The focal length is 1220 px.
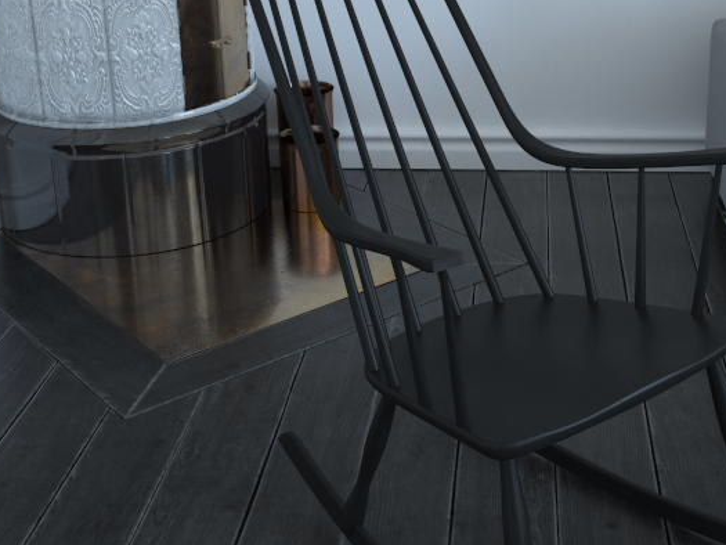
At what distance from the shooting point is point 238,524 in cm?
208

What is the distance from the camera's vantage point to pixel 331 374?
2530mm

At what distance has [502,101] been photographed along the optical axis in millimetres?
2024

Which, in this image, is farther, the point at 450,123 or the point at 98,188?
the point at 450,123

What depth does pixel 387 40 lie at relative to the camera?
349cm

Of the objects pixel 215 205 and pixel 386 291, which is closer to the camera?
pixel 386 291

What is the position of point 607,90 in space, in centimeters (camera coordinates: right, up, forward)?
(70, 52, 347)

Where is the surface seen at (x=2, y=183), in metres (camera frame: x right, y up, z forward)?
(-0.95, 0.23, 3.19)

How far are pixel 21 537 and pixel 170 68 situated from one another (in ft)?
4.27

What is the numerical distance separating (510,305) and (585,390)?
0.39 meters

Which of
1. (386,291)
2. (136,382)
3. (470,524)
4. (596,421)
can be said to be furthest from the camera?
(386,291)

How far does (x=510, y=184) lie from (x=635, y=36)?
55 centimetres

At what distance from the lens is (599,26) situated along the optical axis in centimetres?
340

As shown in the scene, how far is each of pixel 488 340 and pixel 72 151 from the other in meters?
1.49

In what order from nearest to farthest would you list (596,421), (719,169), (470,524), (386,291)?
(596,421)
(719,169)
(470,524)
(386,291)

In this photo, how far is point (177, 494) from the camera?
2.17 m

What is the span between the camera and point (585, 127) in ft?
11.6

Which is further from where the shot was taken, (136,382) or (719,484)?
(136,382)

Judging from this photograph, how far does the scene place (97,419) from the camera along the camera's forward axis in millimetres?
2401

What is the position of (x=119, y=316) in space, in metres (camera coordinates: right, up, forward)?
(-0.55, -0.10, 2.80)

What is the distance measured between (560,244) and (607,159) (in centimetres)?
119

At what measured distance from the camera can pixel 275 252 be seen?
310cm

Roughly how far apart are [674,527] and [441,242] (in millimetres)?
1222
